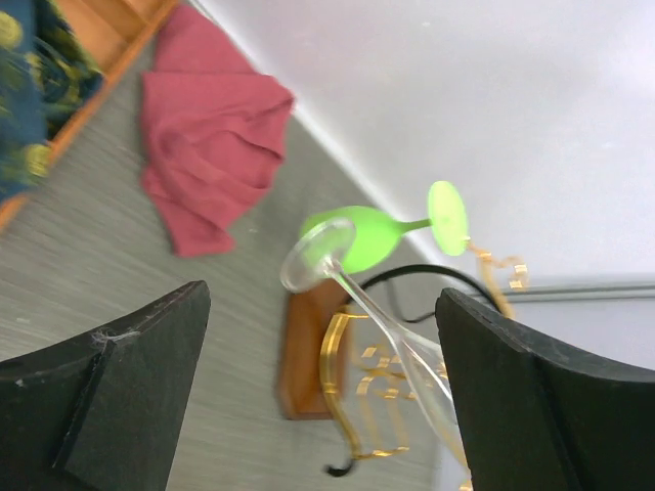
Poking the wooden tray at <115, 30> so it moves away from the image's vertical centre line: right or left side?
Right.
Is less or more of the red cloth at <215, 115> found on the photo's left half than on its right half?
More.
